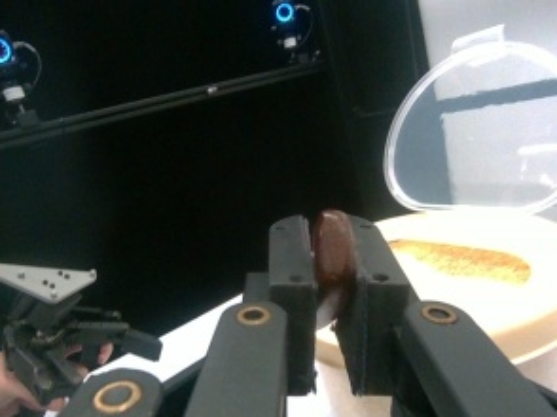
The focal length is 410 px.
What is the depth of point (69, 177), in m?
1.07
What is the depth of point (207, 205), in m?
1.31
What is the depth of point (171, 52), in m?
1.20
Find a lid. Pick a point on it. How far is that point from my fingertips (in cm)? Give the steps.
Where the fingertips would meet: pixel (316, 250), depth ≈ 11.2 cm
Lid: pixel (489, 146), depth ≈ 31.0 cm
Forward = object depth − fingertip depth = 31.0 − 11.2 = 19.8 cm
Right of the fingertips ≈ 14.7 cm
Down from the fingertips ≈ -6.7 cm
Distance = √(forward² + right² + down²) = √(19.8² + 14.7² + (-6.7)²) = 25.6 cm
